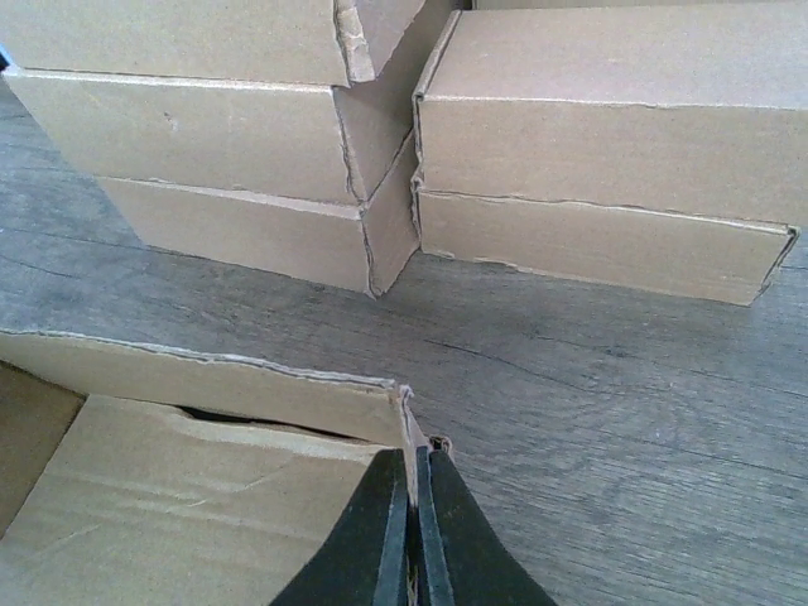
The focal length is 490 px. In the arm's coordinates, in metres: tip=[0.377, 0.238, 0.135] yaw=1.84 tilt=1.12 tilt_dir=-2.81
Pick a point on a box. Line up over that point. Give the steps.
Box: pixel (275, 41)
Spot straight below the gripper: (448, 591)
Error right in the picture ≈ -0.050 m
Error up in the picture ≈ 0.161 m
Picture right, in the arm's axes = (cos(yaw), sin(yaw)) = (cos(1.84), sin(1.84)) = (-0.266, 0.964)
Picture up, in the arm's axes = (-sin(yaw), cos(yaw)) = (-0.964, -0.266)
Move = error right × picture right + error up × picture up = -0.050 × (-0.266, 0.964) + 0.161 × (-0.964, -0.266) = (-0.142, -0.091) m
Target = tip + move = (0.377, 0.238) + (-0.142, -0.091) = (0.235, 0.147) m
Length of the move = √((-0.142)² + (-0.091)²) = 0.169 m
Lined up already (within 0.02 m)? 0.169 ≥ 0.02, so no
